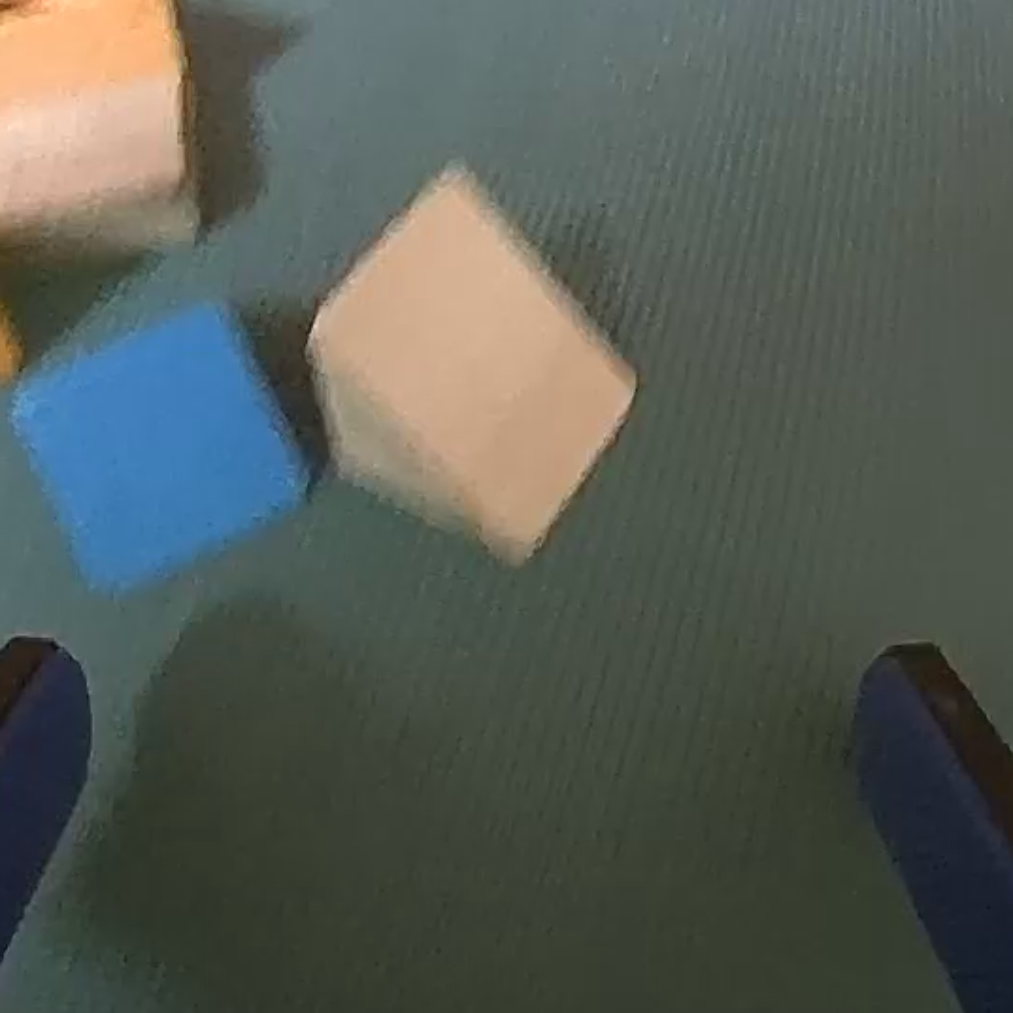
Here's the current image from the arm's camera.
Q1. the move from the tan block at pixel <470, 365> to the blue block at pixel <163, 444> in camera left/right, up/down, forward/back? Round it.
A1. 0.04 m left, 0.01 m down, 0.00 m forward

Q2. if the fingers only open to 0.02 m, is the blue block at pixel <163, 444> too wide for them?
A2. yes

